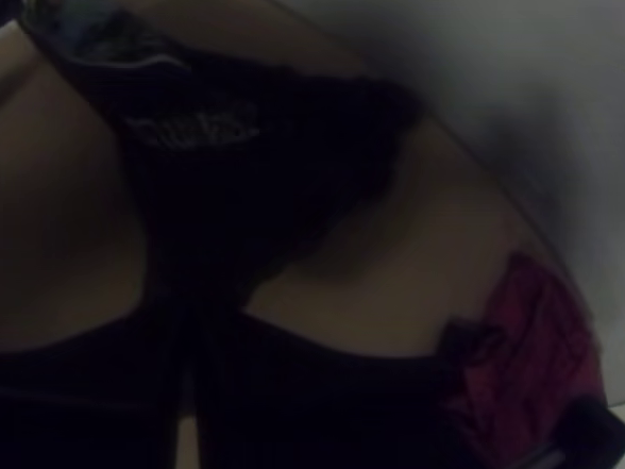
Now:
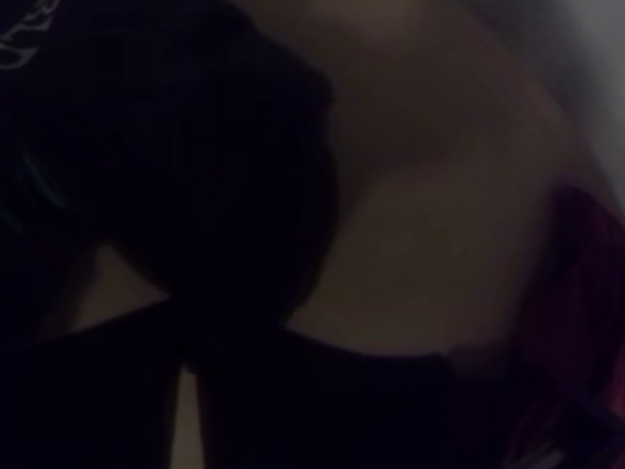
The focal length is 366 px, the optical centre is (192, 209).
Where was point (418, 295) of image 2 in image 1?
[435, 287]
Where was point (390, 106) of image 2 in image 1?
[428, 208]
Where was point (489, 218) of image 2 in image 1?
[470, 262]
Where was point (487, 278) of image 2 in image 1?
[469, 288]
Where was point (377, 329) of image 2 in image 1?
[418, 297]
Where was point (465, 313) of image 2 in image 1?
[457, 301]
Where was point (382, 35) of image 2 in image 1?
[429, 175]
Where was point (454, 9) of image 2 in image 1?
[468, 162]
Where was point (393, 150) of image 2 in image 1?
[428, 226]
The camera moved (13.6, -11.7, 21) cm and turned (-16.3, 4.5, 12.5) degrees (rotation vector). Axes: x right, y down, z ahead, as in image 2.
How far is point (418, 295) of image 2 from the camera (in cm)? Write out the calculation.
In image 1: (435, 287)
Lens distortion: too large to triangulate
Depth ≈ 16.1 cm
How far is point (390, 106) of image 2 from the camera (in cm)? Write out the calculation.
In image 1: (428, 208)
Lens distortion: too large to triangulate
Depth ≈ 18.1 cm
